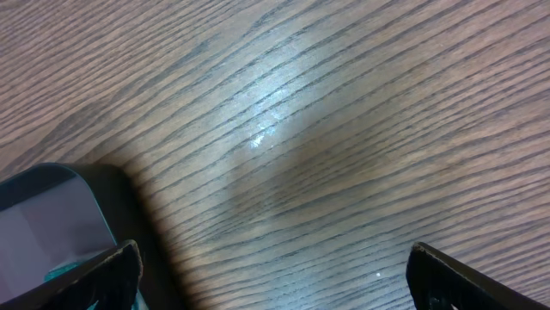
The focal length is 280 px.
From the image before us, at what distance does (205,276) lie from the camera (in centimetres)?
19.7

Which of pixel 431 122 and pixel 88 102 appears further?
pixel 88 102

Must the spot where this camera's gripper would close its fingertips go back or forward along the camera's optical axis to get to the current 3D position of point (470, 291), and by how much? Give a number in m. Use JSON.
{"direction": "back", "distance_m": 0.029}

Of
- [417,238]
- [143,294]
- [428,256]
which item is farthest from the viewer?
[417,238]

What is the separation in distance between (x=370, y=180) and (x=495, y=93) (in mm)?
89

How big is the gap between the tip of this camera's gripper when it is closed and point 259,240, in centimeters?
9.9

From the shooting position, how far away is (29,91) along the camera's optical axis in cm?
19.4

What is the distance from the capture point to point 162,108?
18.6 centimetres

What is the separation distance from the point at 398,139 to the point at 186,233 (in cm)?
15.5

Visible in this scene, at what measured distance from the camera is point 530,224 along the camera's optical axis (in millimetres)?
172

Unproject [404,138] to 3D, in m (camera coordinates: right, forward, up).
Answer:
(0.082, 0.173, 0.010)

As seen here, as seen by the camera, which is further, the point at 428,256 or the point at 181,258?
the point at 181,258

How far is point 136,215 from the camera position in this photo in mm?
184

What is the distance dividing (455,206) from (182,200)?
178mm

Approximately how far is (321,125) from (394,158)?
5.1cm

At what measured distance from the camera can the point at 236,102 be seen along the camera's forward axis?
18.1 cm

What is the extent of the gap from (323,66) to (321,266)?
131 mm

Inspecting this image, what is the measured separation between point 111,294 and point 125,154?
132mm

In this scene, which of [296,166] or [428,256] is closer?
[428,256]

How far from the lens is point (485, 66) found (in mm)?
164

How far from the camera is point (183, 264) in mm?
198

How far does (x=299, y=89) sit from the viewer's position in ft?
0.577

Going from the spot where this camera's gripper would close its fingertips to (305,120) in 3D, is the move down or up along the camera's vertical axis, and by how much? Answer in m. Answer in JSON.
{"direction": "up", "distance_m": 0.056}

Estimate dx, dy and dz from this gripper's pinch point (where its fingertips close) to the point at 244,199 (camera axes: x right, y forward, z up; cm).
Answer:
(-1.9, 9.3, 0.4)

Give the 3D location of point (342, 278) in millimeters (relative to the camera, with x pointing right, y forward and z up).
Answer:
(47, 188, -84)

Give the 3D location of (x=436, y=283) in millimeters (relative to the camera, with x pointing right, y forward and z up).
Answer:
(47, 79, -37)

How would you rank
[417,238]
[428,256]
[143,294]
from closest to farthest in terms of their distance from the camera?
[428,256], [143,294], [417,238]
